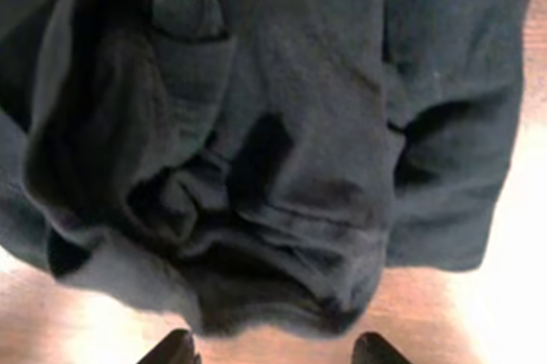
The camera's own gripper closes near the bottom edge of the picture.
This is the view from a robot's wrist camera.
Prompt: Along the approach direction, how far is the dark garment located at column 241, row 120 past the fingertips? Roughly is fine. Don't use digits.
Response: four inches

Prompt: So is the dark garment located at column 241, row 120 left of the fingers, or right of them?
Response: left

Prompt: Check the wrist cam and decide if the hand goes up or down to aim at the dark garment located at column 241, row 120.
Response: up

